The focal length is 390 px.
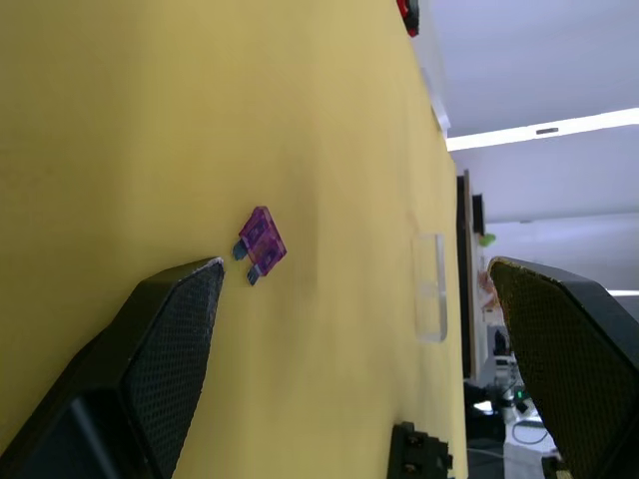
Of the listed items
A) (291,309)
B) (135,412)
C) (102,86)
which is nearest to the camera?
(135,412)

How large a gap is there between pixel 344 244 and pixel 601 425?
13.4 centimetres

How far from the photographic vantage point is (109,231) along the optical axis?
0.07 m

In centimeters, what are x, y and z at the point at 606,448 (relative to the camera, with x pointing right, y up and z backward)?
(4.4, -3.2, -6.0)

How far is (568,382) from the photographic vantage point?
0.07 m

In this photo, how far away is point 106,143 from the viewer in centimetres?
7.7

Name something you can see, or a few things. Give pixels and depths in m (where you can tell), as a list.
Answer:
- clear cover (429, 287)
- purple fuse (262, 242): 0.119 m

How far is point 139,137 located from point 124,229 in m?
0.02

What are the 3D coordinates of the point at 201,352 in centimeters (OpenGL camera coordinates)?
(-2.5, -2.3, -8.1)

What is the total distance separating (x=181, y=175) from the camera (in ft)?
0.31

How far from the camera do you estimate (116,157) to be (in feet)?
0.26

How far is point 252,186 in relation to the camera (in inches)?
4.74

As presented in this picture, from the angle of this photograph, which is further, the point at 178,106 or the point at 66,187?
the point at 178,106

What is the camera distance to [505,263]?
0.09 metres

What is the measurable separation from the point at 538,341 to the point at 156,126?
9.3 cm

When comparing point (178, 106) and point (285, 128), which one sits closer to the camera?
point (178, 106)

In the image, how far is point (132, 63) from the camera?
0.09 metres
